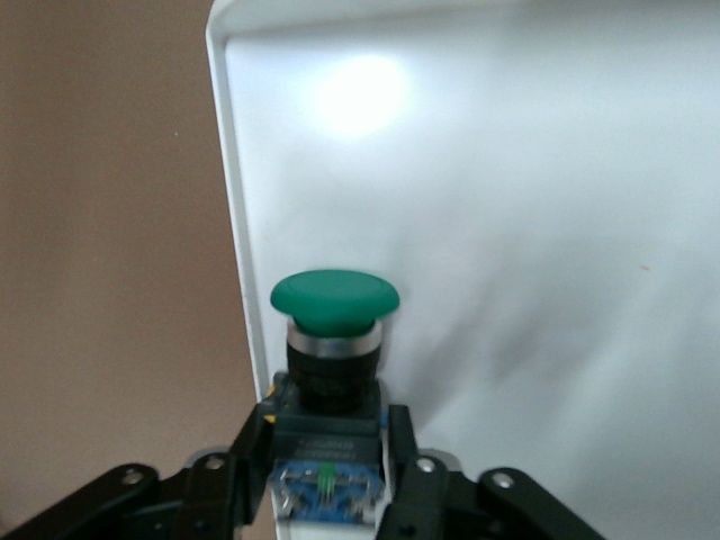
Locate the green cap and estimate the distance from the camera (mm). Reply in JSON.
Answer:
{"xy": [335, 298], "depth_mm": 142}

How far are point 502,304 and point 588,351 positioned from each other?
45mm

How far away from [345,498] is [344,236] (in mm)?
106

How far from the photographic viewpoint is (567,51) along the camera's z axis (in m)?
0.165

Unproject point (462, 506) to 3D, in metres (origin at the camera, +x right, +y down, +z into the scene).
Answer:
(0.025, 0.058, 0.106)

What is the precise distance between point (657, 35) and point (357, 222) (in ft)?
0.440

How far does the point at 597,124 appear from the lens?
0.170 metres

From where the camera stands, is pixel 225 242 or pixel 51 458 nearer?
pixel 225 242

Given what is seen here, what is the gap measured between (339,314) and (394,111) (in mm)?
91

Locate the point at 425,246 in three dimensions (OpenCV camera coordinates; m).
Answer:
(0.028, -0.011, 0.192)

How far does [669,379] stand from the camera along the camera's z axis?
0.195 m

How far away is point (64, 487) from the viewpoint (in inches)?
11.24

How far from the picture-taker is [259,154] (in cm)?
19.1

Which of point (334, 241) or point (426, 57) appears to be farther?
point (334, 241)

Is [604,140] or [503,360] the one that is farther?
[503,360]

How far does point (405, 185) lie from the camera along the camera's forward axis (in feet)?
0.611

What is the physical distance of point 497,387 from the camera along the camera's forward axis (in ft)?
0.675

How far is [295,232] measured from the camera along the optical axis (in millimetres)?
198
